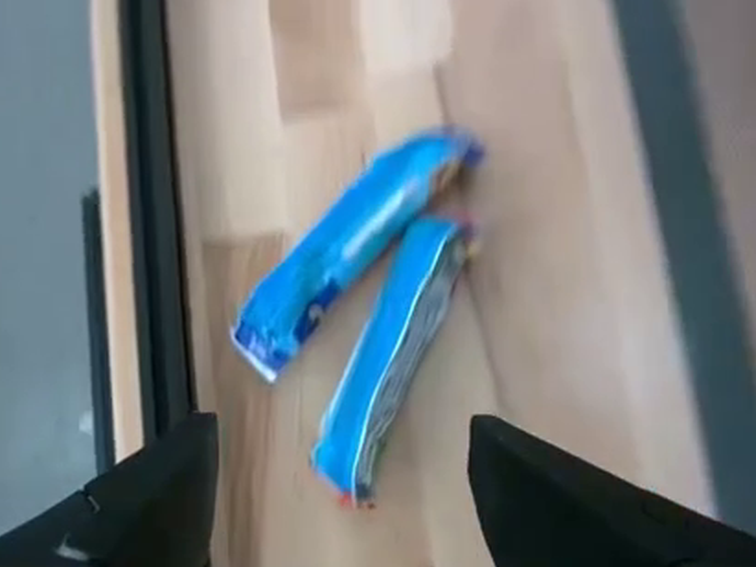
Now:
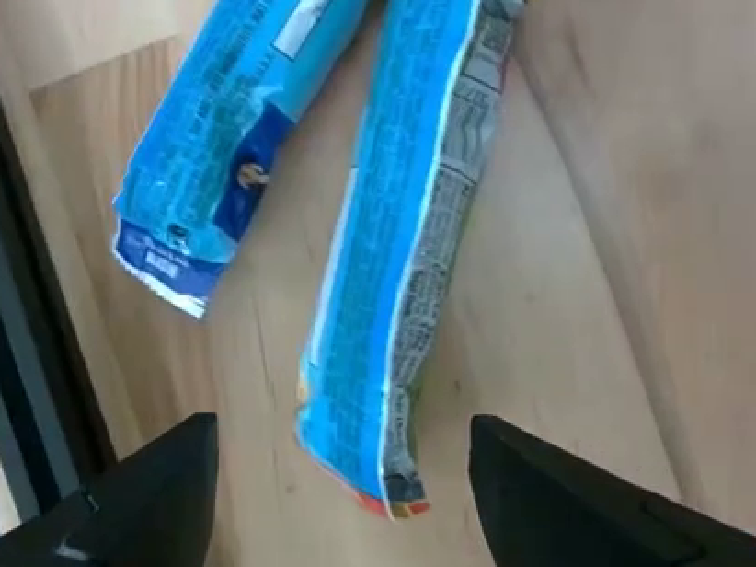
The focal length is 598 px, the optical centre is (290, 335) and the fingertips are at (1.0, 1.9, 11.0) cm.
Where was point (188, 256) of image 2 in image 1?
[274, 347]
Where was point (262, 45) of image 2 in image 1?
[334, 252]
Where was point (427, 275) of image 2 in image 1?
[396, 379]
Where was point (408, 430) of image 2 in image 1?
[374, 463]
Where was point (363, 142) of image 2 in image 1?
[376, 307]
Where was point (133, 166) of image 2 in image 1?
[254, 295]
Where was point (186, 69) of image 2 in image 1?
[293, 255]
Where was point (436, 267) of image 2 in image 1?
[402, 377]
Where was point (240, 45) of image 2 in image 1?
[323, 250]
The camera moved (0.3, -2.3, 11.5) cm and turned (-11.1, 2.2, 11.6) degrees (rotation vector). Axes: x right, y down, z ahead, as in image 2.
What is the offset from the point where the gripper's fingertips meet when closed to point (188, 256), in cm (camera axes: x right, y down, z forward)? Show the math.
Same point in image 1: (274, 347)
Lens distortion: small
Without the rotation = (274, 347) rotated by (11.1, -2.2, -11.6) degrees = (242, 236)
Disparity in x = 242 − 188 = 54 px
Pixels from centre = 242 − 290 = -48 px
Depth = (focal length × move right − pixels from centre × move ahead) / disparity = (598 × 0.3 − (-48) × 11.5) / 54 = (179.4 − (-552)) / 54 = 731.4 / 54 = 13.5 cm
Right of the camera = (x − centre x) × depth / focal length = (188 − 290) × 13.5 / 598 = -2.3 cm
Down from the camera = (y − centre y) × depth / focal length = (256 − 335) × 13.5 / 598 = -1.8 cm
Offset = (right, down, depth) − fingertips = (-2.3, -1.8, 13.5) − (1.0, 1.9, 11.0) = (-3.3, -3.7, 2.5) cm
Between the fingers? no
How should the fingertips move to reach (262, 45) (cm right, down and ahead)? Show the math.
Same point in image 1: (334, 252)
Lens distortion: small
Without the rotation = (334, 252) rotated by (11.1, -2.2, -11.6) degrees = (282, 125)
Disparity in y = 125 − 45 = 80 px
Pixels from centre = 125 − 335 = -210 px
Depth = (focal length × move down − pixels from centre × move ahead) / disparity = (598 × (-2.3) − (-210) × 11.5) / 80 = (-1375.4 − (-2415)) / 80 = 1039.6 / 80 = 13.0 cm
Right of the camera = (x − centre x) × depth / focal length = (262 − 290) × 13.0 / 598 = -0.6 cm
Down from the camera = (y − centre y) × depth / focal length = (45 − 335) × 13.0 / 598 = -6.3 cm
Offset = (right, down, depth) − fingertips = (-0.6, -6.3, 13.0) − (1.0, 1.9, 11.0) = (-1.6, -8.2, 2.0) cm
Between the fingers? no
